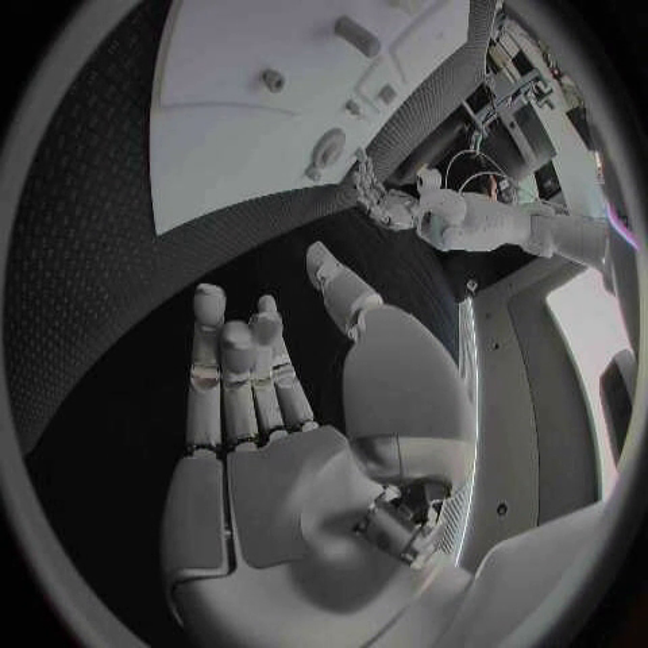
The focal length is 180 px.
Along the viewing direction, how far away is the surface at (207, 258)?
I'd estimate 25.3 centimeters.

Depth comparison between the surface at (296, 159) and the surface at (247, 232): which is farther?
The more distant is the surface at (247, 232).

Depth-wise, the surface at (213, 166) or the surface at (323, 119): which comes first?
The surface at (213, 166), by the look of it.

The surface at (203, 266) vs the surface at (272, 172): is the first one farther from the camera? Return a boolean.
true

